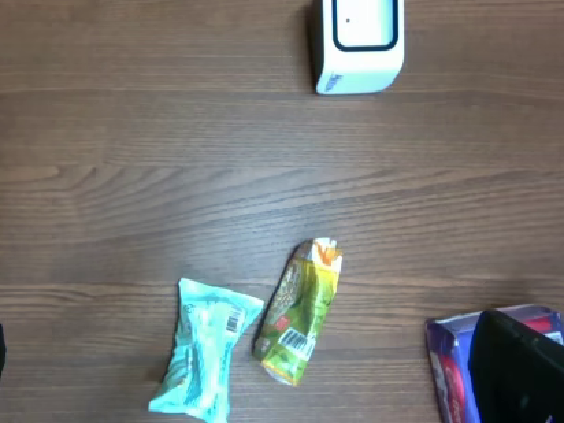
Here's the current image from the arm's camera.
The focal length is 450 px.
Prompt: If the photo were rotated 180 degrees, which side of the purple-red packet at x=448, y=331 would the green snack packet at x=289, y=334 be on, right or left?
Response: right

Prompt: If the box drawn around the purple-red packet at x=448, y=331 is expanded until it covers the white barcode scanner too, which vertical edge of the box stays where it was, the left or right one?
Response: right

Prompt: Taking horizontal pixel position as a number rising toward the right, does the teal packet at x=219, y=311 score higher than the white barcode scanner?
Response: no

